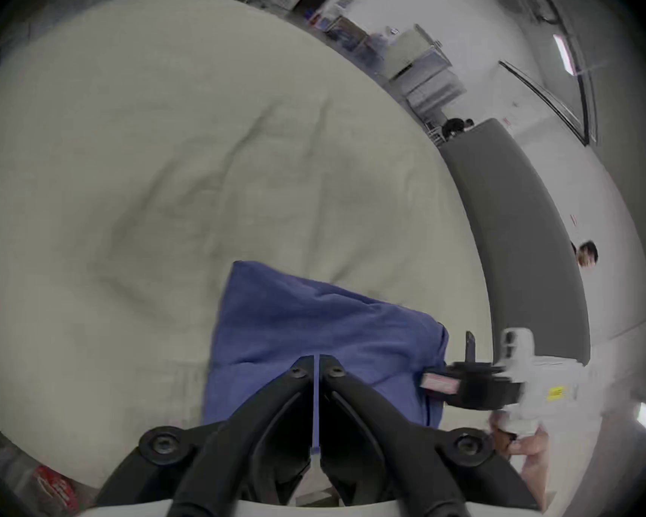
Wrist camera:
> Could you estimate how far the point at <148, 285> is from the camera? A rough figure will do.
12 centimetres
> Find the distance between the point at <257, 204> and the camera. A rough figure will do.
20 centimetres
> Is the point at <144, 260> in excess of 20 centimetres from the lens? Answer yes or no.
no
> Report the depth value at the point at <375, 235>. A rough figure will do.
32 centimetres
